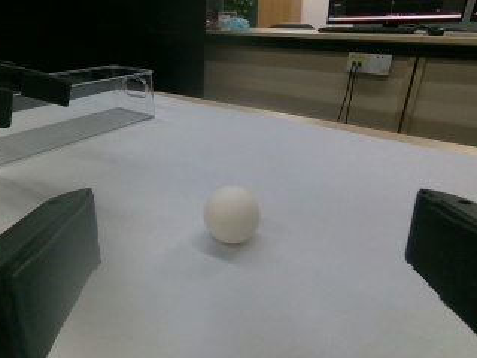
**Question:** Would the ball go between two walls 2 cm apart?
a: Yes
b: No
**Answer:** b: No

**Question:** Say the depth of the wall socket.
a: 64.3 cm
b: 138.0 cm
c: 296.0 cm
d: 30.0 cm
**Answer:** b: 138.0 cm

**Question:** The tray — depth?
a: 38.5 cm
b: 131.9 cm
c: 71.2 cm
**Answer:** a: 38.5 cm

